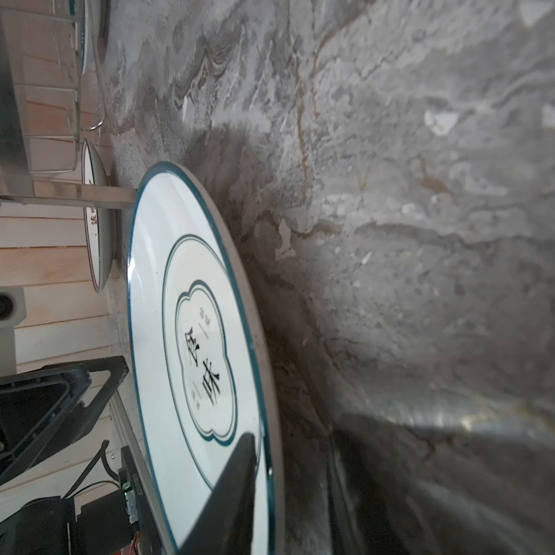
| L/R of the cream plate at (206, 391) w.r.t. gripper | left |
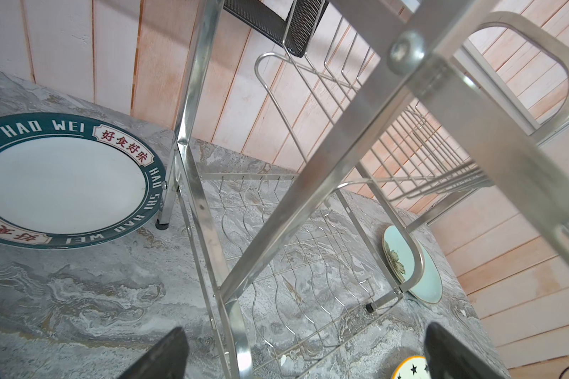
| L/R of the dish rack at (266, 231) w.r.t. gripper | left |
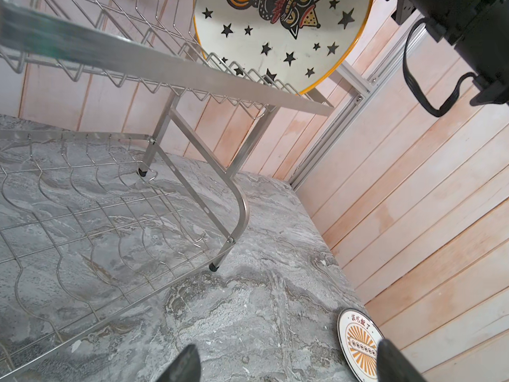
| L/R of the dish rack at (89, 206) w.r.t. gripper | left |
